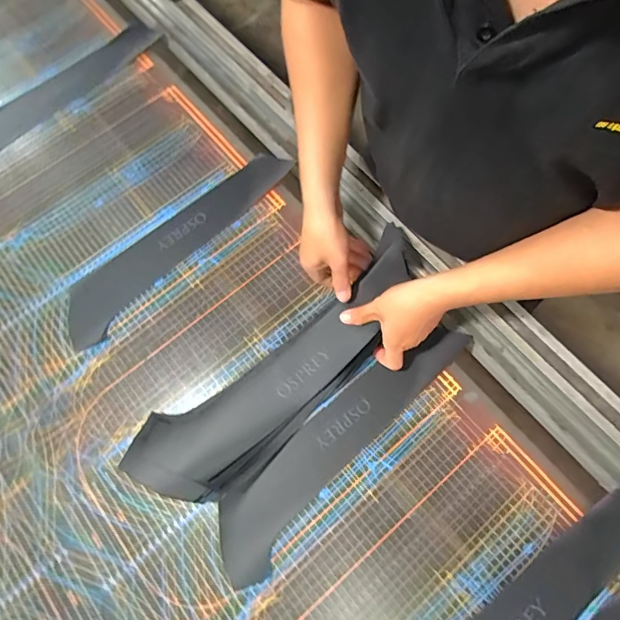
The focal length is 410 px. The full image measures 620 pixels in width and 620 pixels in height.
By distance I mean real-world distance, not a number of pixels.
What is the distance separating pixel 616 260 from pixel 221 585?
0.56 m

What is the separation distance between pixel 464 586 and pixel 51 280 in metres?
0.73

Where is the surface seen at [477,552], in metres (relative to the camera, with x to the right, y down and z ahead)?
(0.212, 0.305, 0.522)

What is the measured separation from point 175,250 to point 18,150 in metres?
0.35

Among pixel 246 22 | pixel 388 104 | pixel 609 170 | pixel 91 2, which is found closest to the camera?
pixel 609 170

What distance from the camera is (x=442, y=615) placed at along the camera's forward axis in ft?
1.65

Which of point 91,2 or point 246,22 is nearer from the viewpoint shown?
point 91,2

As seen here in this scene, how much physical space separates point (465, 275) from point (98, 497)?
0.55 m

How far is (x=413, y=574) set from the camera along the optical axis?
0.52 metres

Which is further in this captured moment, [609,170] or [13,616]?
[13,616]

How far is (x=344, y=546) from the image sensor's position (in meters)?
0.53

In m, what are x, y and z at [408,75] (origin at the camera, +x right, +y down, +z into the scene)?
(0.071, -0.170, 0.300)

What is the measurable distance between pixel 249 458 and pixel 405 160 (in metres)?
0.41

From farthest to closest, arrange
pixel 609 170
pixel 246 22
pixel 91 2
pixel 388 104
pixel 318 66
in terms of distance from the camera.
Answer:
1. pixel 246 22
2. pixel 91 2
3. pixel 318 66
4. pixel 388 104
5. pixel 609 170

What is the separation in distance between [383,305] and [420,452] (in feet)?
0.68

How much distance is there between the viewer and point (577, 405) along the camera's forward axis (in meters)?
0.56

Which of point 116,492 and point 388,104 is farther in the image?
point 116,492

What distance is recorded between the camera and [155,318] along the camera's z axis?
62.8 centimetres

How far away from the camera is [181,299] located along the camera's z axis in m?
0.64

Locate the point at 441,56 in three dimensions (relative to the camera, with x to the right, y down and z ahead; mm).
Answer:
(83, -161, 262)

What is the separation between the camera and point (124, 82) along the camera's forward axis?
30.46 inches

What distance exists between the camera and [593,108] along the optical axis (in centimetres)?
23.3

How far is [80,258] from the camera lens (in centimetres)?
66.3
